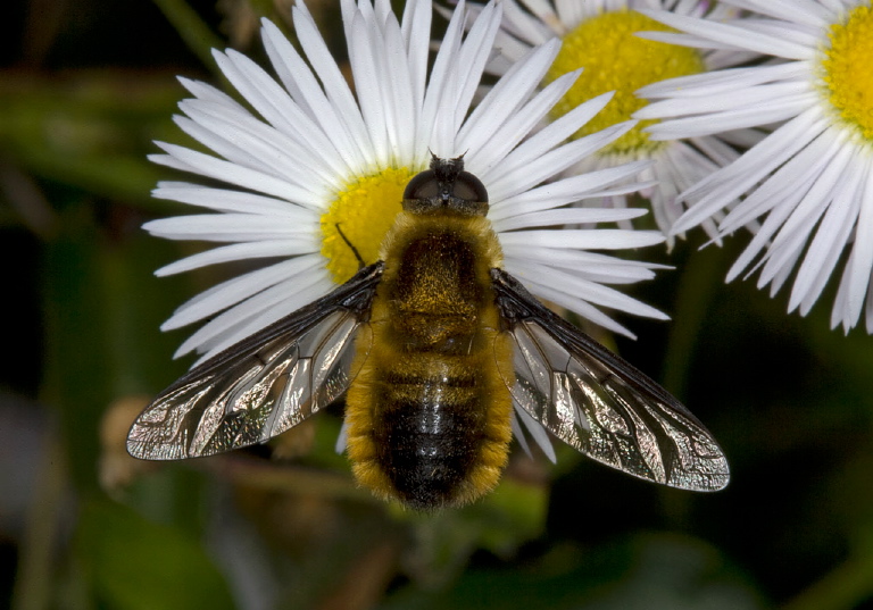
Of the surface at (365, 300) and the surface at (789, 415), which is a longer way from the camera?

The surface at (789, 415)

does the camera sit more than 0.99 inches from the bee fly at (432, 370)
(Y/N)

Y

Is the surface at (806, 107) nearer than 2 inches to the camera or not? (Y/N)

N

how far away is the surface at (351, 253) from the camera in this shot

2.7 inches

